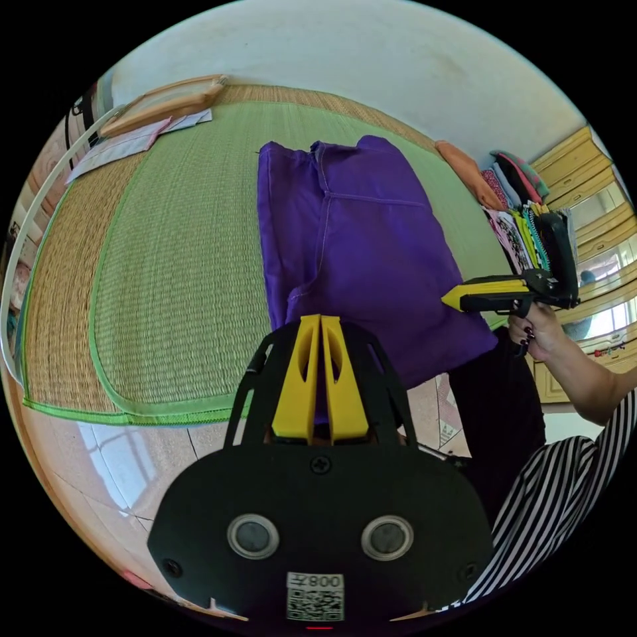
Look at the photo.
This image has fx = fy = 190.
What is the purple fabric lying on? The purple fabric is lying on the green woven mat.
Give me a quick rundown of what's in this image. A fisheye view of a purple cloth item laid on a woven mat, with a person in a striped top holding a second yellow-tipped gripper and stacks of folded fabric off to the right.
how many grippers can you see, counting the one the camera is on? Two
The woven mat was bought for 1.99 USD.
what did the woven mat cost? 1.99 USD
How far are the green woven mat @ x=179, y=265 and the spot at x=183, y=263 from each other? about 8 mm
